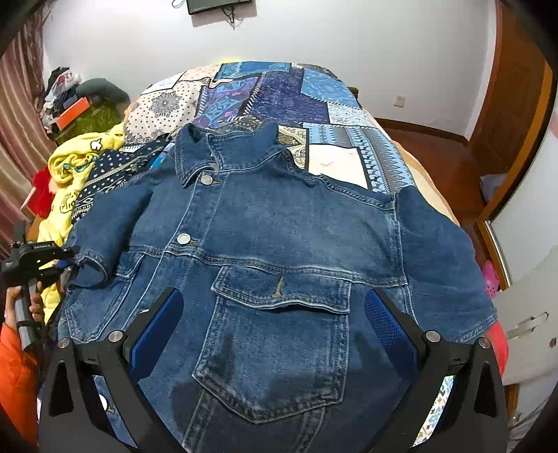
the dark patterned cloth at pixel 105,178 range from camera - 0.380 meters
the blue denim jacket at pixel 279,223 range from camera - 0.255 meters
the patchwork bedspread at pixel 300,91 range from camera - 0.525 meters
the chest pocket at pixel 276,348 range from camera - 0.151 meters
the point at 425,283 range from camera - 0.178 meters
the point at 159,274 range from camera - 0.207 meters
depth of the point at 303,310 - 0.180 meters
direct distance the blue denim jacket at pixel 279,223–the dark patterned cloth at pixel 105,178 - 0.432 meters
